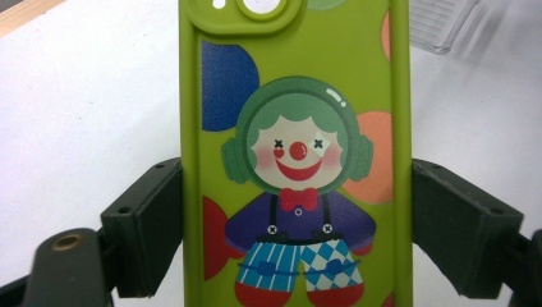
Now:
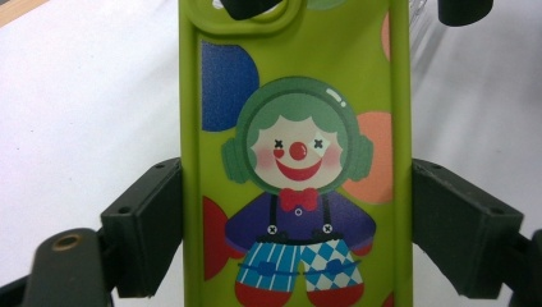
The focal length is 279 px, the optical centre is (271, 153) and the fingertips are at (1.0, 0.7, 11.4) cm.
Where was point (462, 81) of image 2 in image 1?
[517, 73]
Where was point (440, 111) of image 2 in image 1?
[494, 103]
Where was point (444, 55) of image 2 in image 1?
[498, 46]
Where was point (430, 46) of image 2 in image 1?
[483, 37]
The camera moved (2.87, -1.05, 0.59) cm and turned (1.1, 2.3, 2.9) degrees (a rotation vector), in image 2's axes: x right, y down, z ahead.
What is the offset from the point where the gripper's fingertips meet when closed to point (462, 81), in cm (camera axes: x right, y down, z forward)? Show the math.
Same point in image 1: (517, 73)
Lens distortion: small
Corrected for the turn = (517, 73) rotated by (-1.1, -2.3, -2.9) degrees = (492, 70)
Parallax in x = 492 − 462 = 30 px
Pixels from centre = 492 − 271 = 221 px
Depth = (focal length × move right − pixels from centre × move ahead) / parallax = (279 × 2.87 − 221 × 0.59) / 30 = (800.73 − 130.39) / 30 = 670.34 / 30 = 22.3 cm
Right of the camera ≈ 15.4 cm
Down from the camera ≈ -5.9 cm
Offset = (right, down, depth) − fingertips = (15.4, -5.9, 22.3) − (1.0, 0.7, 11.4) = (14.4, -6.6, 10.9) cm
Between the fingers? no
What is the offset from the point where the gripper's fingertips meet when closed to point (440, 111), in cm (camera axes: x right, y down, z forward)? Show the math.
Same point in image 1: (494, 103)
Lens distortion: small
Corrected for the turn = (494, 103) rotated by (-1.1, -2.3, -2.9) degrees = (473, 99)
Parallax in x = 473 − 440 = 33 px
Pixels from centre = 473 − 271 = 202 px
Depth = (focal length × move right − pixels from centre × move ahead) / parallax = (279 × 2.87 − 202 × 0.59) / 33 = (800.73 − 119.18) / 33 = 681.55 / 33 = 20.7 cm
Right of the camera ≈ 12.7 cm
Down from the camera ≈ -3.1 cm
Offset = (right, down, depth) − fingertips = (12.7, -3.1, 20.7) − (1.0, 0.7, 11.4) = (11.7, -3.8, 9.3) cm
Between the fingers? no
